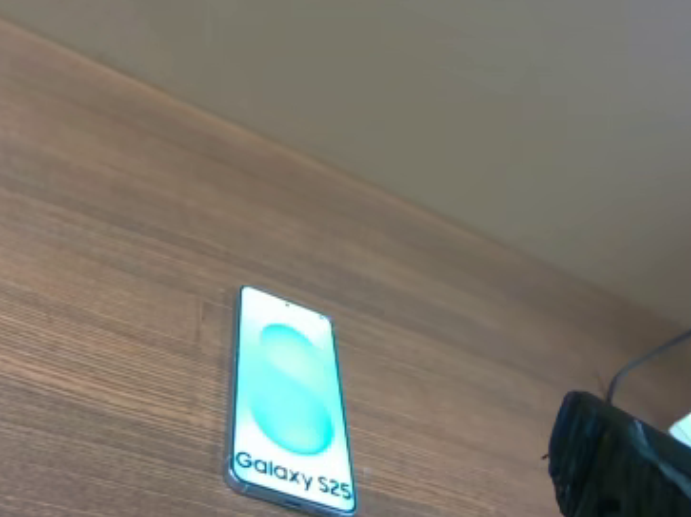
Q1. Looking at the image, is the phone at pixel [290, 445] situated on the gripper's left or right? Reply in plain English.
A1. The phone at pixel [290, 445] lies to the gripper's right.

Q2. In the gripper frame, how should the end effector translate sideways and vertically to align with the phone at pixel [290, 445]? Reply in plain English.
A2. To line the gripper up with the phone at pixel [290, 445] in its own frame, it should move 14 mm to the right and 177 mm down.

